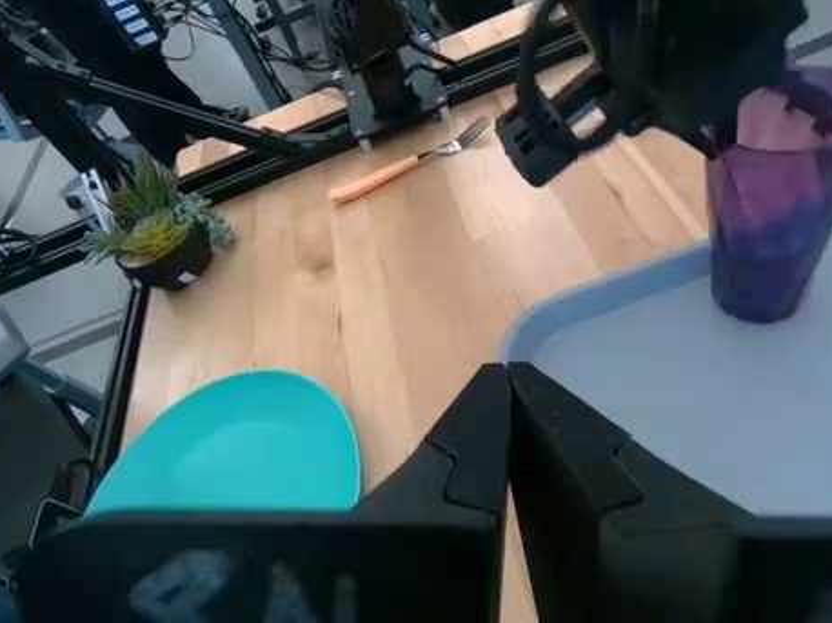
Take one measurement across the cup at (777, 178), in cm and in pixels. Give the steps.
True size: about 17.9 cm
Edges: (721, 309), (826, 65)
Size in the image = sqrt((826 - 721)^2 + (309 - 65)^2) = 266 px
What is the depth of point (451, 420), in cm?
8.0
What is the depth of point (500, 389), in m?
0.09
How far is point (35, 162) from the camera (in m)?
2.85
